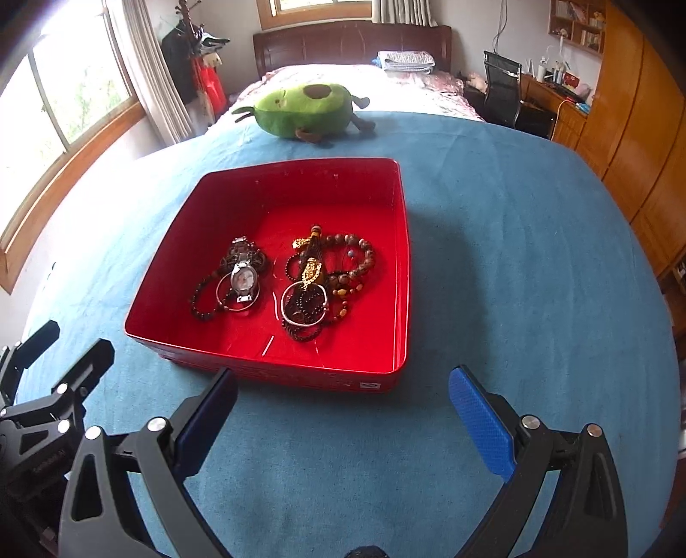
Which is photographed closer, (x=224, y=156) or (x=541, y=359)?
(x=541, y=359)

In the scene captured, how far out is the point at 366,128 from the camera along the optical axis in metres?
0.415

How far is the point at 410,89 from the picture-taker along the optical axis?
141.7cm

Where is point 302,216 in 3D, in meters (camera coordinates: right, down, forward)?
(-0.050, -0.097, 0.318)

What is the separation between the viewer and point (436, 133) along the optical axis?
412 mm

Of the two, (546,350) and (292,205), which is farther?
(292,205)

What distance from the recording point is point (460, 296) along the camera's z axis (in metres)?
0.245

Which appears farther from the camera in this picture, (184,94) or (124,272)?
(184,94)

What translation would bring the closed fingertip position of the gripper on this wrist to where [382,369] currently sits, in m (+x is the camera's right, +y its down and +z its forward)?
(0.033, 0.028, 0.089)

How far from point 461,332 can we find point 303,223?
0.217 meters

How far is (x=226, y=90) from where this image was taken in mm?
1815

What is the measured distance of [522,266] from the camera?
25.5 cm

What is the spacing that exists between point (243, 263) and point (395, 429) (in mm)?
216

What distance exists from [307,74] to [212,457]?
2359mm

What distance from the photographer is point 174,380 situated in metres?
0.223

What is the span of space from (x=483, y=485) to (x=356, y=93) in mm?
1903

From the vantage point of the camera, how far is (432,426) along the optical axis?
189 mm

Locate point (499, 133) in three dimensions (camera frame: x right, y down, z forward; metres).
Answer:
(0.345, -0.350, 0.423)

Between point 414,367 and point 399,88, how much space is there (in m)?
1.971

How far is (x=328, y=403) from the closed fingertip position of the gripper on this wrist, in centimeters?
9.6

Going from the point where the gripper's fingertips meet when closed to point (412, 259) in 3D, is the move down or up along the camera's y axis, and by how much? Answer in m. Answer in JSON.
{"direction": "up", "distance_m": 0.073}

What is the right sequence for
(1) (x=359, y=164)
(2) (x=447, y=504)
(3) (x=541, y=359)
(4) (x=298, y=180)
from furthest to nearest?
(4) (x=298, y=180) > (1) (x=359, y=164) > (3) (x=541, y=359) > (2) (x=447, y=504)

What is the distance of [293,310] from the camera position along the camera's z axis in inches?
9.77

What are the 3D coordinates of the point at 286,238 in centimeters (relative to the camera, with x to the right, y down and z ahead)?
(-6.6, -6.5, 30.2)

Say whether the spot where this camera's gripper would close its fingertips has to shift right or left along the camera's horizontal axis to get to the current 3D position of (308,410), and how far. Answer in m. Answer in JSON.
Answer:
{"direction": "left", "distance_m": 0.029}

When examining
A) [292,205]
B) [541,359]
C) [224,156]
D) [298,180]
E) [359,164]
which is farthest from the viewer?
[224,156]

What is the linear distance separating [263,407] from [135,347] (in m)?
0.189
